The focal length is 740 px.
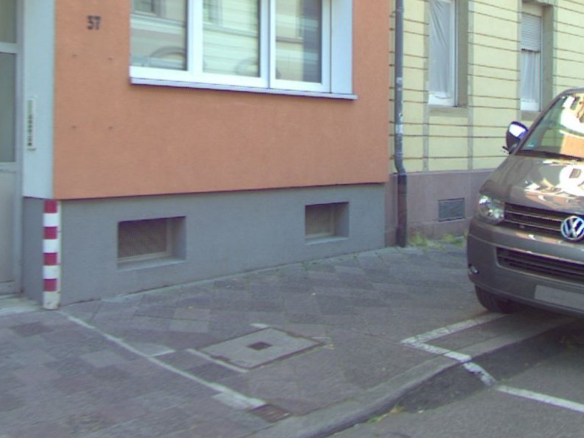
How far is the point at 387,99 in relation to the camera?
9.03 meters

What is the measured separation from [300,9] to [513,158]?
10.7 feet

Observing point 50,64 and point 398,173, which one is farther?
point 398,173

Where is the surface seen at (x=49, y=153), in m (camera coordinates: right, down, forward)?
(-1.95, -0.50, 5.71)

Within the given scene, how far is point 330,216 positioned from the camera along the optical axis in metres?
8.80

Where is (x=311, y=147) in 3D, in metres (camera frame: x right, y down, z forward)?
(0.20, -0.75, 8.06)

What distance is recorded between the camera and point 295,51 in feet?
27.6

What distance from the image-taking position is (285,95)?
25.2 feet

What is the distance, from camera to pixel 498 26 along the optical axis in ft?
36.9

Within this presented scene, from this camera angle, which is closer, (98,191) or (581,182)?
(581,182)

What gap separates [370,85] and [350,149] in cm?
83

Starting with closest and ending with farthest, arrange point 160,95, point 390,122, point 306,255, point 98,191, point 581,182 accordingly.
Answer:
point 581,182
point 98,191
point 160,95
point 306,255
point 390,122

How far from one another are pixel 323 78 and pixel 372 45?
0.68 m

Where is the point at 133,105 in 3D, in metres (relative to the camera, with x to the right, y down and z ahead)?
(-1.36, -0.94, 6.20)

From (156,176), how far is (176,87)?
2.63 feet

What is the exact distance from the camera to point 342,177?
8.49 meters

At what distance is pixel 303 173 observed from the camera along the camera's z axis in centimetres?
799

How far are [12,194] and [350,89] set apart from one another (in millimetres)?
4233

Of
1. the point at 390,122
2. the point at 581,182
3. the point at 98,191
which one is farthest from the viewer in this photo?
the point at 390,122

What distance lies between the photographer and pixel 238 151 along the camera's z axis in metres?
7.25

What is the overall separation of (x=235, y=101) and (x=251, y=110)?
220 mm

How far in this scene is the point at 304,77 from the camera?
8.35m

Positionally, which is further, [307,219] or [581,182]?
[307,219]
